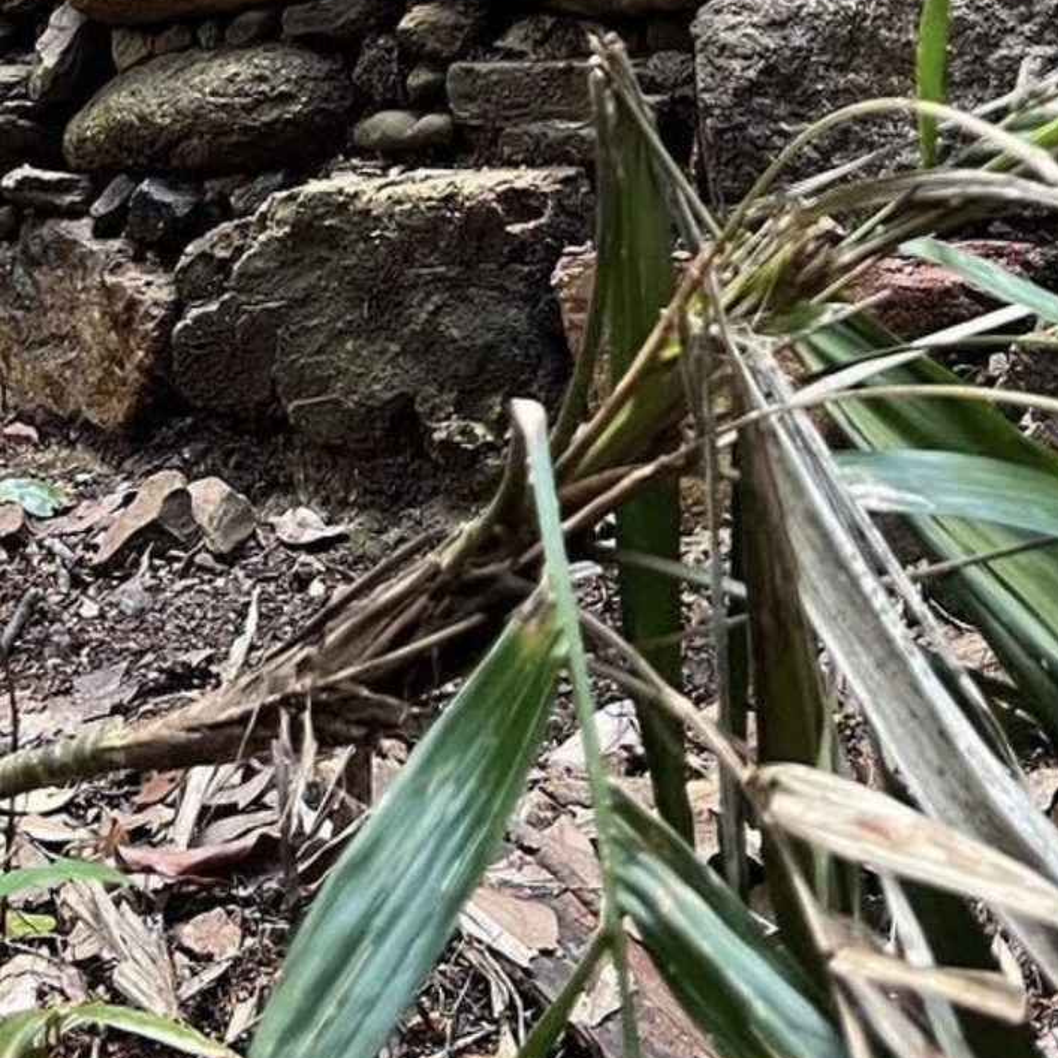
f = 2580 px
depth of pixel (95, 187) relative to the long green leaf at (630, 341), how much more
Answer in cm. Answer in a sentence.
Pixel (95, 187) is more remote from the camera than the long green leaf at (630, 341) by 141 centimetres.
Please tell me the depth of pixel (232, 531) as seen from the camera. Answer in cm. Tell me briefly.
The depth at pixel (232, 531) is 230 centimetres.
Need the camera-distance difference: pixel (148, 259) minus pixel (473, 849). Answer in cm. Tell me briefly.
The extra depth of pixel (148, 259) over pixel (473, 849) is 155 centimetres.
